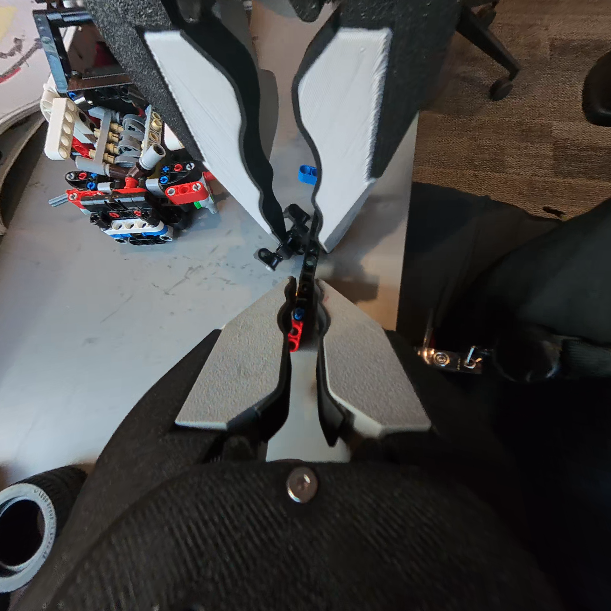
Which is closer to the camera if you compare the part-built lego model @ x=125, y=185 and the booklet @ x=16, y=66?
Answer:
The part-built lego model, it seems.
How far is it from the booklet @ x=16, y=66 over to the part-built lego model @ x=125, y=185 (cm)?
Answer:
It comes to 23.0 cm.
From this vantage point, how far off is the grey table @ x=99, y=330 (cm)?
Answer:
Around 16.6 cm.
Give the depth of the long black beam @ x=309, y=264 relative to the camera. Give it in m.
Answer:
The depth is 0.146 m.
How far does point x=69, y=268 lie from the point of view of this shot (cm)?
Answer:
Estimated at 18.0 cm.
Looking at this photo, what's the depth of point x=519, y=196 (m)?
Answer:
Around 0.899 m.
